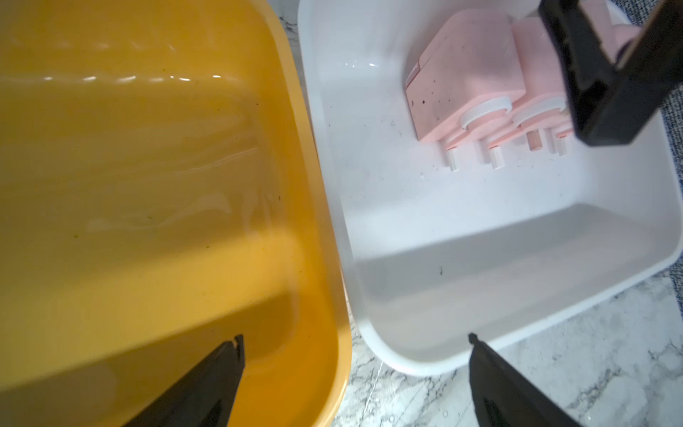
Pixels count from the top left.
Question: Tapping the pale pink block at 470,72 on its right edge sends it which way, toward the centre or away from the centre of the image?
(A) away from the centre
(B) toward the centre
Answer: (B)

Question: In the camera view, is neither 'the gripper is right of the pale pink block at 470,72' nor 'the pale pink block at 470,72 is left of the gripper' false?
(A) yes
(B) no
Answer: (B)

